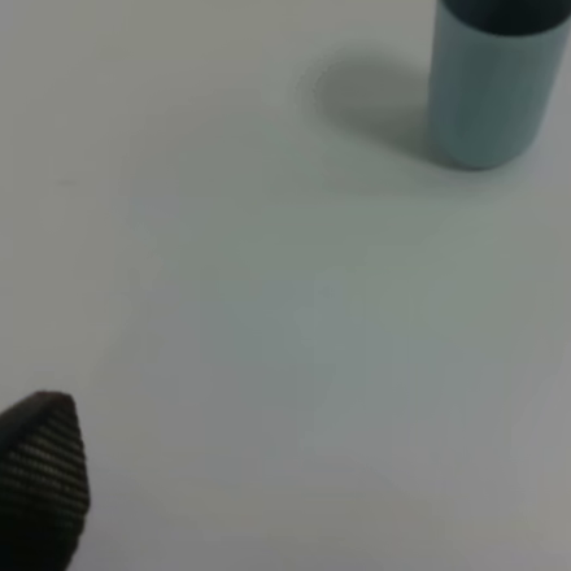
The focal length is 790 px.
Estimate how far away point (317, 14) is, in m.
0.51
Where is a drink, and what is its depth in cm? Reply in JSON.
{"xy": [502, 60], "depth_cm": 36.4}
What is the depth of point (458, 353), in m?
0.35
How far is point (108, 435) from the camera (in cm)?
32.8
